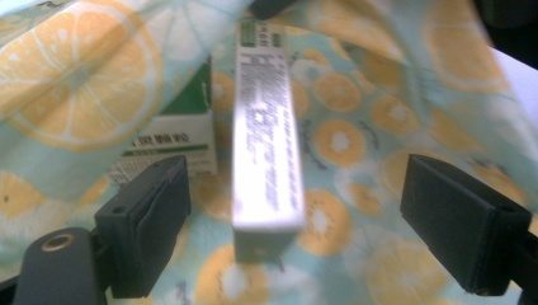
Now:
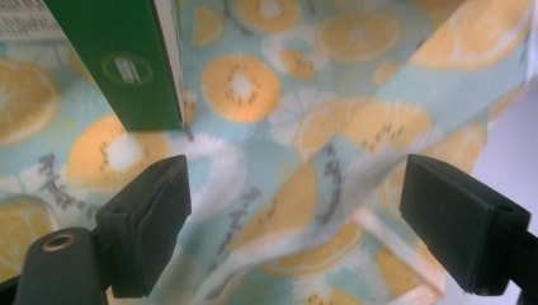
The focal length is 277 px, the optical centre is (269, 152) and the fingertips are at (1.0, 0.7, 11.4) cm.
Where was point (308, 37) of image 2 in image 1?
[374, 172]
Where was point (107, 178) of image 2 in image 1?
[222, 304]
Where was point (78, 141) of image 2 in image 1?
[201, 269]
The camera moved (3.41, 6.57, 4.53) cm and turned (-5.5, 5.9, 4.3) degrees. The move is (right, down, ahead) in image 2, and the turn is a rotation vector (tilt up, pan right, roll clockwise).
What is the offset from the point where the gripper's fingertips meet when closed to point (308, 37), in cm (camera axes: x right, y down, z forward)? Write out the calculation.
Same point in image 1: (374, 172)
Lens distortion: small
Corrected for the turn = (374, 172) rotated by (5.5, -5.9, -4.3) degrees = (343, 139)
Shift in y = 139 − 37 = 102 px
Pixels from centre = 139 − 152 = -13 px
Depth = (focal length × move down − pixels from centre × move ahead) / shift = (277 × 6.57 − (-13) × 4.53) / 102 = (1819.89 − (-58.89)) / 102 = 1878.78 / 102 = 18.4 cm
Right of the camera = (x − centre x) × depth / focal length = (308 − 269) × 18.4 / 277 = 2.6 cm
Down from the camera = (y − centre y) × depth / focal length = (37 − 152) × 18.4 / 277 = -7.6 cm
From the fingertips = (right, down, depth) − fingertips = (2.6, -7.6, 18.4) − (1.0, 0.7, 11.4) = (1.6, -8.3, 7.0) cm
Between the fingers? no
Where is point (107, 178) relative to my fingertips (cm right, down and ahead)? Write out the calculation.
Same point in image 1: (222, 304)
Lens distortion: small
Corrected for the turn = (222, 304) rotated by (5.5, -5.9, -4.3) degrees = (205, 278)
Shift in y = 278 − 178 = 100 px
Pixels from centre = 278 − 152 = 126 px
Depth = (focal length × move down − pixels from centre × move ahead) / shift = (277 × 6.57 − 126 × 4.53) / 100 = (1819.89 − 570.78) / 100 = 1249.11 / 100 = 12.5 cm
Right of the camera = (x − centre x) × depth / focal length = (107 − 269) × 12.5 / 277 = -7.3 cm
Down from the camera = (y − centre y) × depth / focal length = (178 − 152) × 12.5 / 277 = 1.2 cm
From the fingertips = (right, down, depth) − fingertips = (-7.3, 1.2, 12.5) − (1.0, 0.7, 11.4) = (-8.3, 0.5, 1.1) cm
Between the fingers? no
